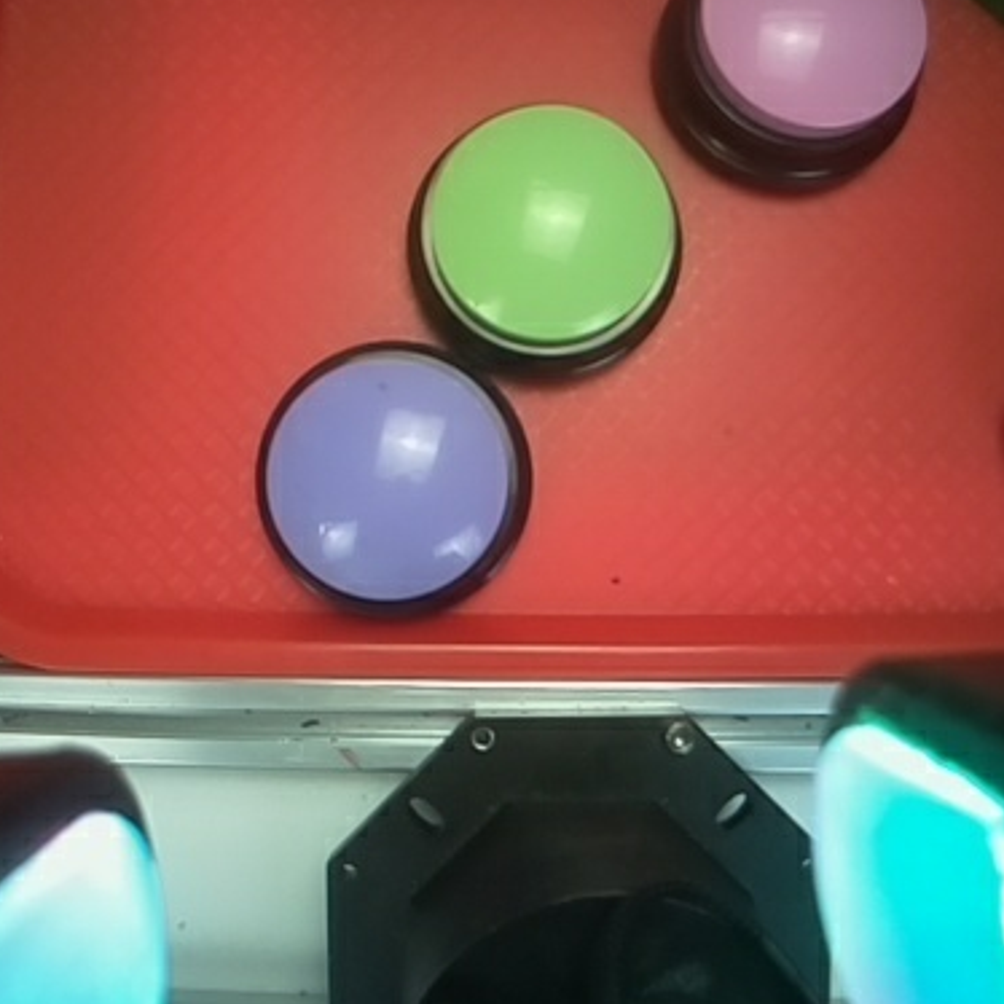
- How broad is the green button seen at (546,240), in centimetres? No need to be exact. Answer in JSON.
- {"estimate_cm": 8}
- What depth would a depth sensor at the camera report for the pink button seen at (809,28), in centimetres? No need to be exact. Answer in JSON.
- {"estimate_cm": 26}
